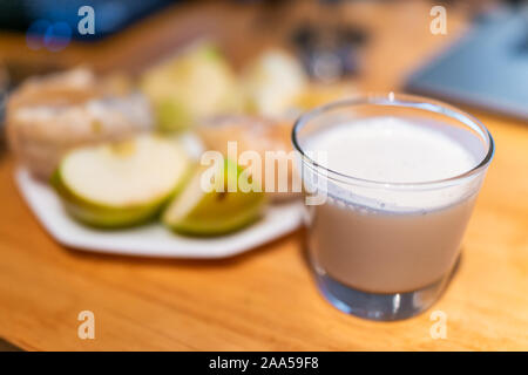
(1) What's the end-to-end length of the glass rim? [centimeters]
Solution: Approx. 8.9 cm.
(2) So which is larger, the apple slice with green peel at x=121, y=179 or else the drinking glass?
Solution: The drinking glass.
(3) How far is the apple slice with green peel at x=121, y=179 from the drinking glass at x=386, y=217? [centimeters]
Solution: Approx. 13.7 cm.
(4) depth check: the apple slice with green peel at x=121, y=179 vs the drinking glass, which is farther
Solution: The apple slice with green peel.
